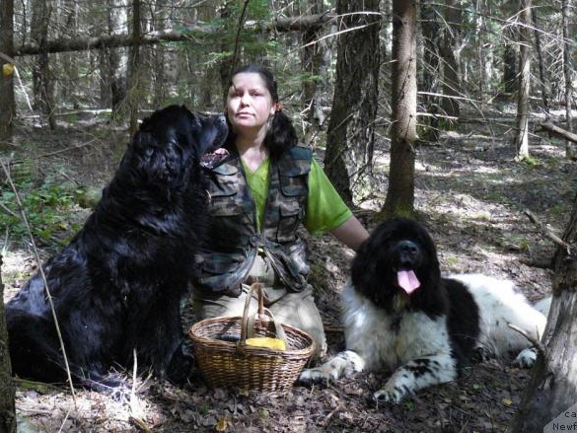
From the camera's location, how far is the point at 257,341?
3.42m

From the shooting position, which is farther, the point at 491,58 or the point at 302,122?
the point at 491,58

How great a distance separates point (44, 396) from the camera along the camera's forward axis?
3234mm

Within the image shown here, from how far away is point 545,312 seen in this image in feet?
15.3

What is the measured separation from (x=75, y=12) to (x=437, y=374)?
32.7 feet

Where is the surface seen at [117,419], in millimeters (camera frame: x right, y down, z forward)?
(-922, 1098, 3132)

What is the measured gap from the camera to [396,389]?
12.0ft

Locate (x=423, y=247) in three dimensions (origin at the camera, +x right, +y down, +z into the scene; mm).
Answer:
(910, 206, 3923)

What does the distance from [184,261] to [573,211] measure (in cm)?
217

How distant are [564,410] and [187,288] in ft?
7.34

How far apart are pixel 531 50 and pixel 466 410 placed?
8.95 meters

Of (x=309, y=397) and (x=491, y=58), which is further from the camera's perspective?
(x=491, y=58)

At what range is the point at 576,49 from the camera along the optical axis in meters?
7.00

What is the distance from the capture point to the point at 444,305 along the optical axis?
4.12 m

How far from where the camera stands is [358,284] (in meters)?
4.17

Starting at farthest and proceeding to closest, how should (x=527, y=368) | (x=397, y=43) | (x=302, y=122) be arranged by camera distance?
(x=302, y=122)
(x=397, y=43)
(x=527, y=368)

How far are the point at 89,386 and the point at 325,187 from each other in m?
2.10

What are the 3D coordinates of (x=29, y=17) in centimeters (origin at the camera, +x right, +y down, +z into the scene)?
(-652, -501, 1454)

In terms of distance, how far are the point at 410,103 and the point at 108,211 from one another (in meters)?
3.42

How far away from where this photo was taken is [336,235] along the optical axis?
4465 millimetres

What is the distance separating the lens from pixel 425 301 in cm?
402

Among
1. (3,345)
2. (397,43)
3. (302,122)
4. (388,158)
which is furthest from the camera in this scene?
(388,158)

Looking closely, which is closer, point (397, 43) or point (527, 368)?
point (527, 368)
